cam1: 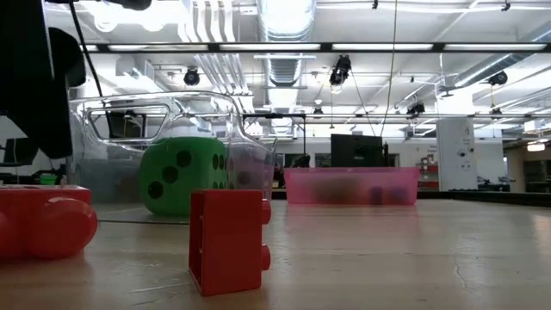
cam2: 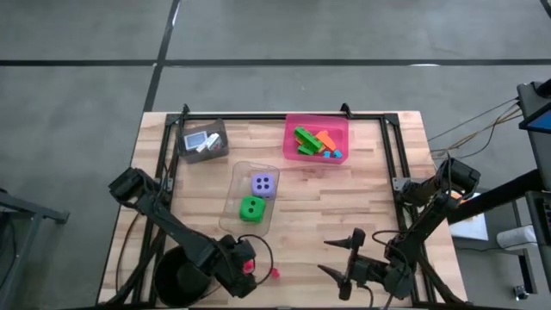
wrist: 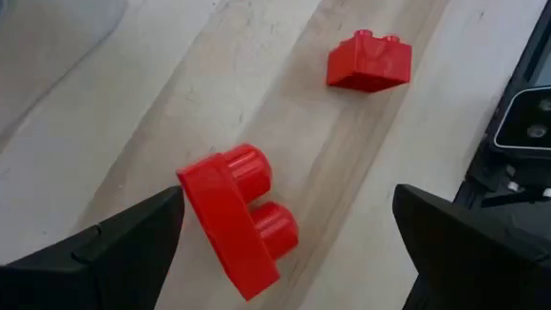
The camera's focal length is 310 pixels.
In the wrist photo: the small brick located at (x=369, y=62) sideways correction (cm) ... right: 3.9
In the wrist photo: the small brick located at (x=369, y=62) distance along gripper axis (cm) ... 5.2
